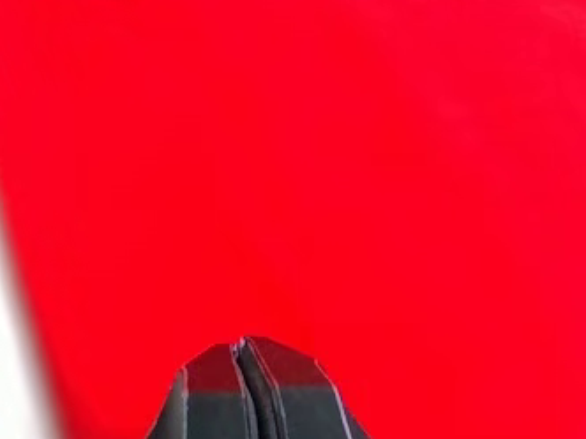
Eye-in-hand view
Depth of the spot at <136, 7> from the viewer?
20.2 cm.
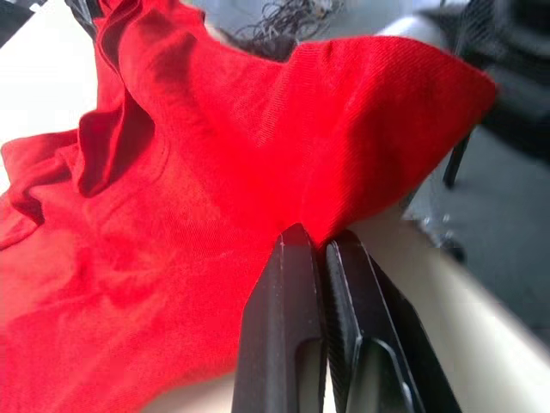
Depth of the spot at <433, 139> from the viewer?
8.2 cm.
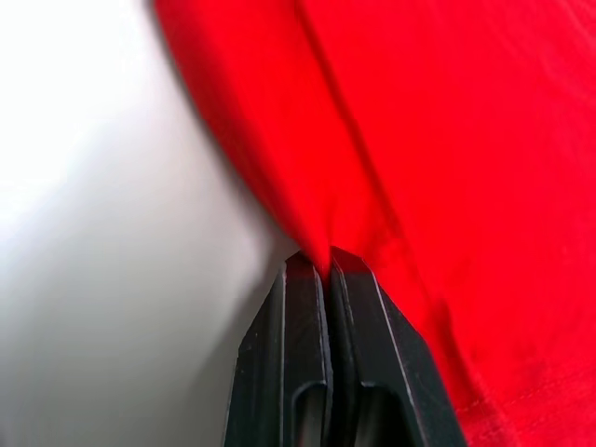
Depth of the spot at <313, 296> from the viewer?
6.9 cm.
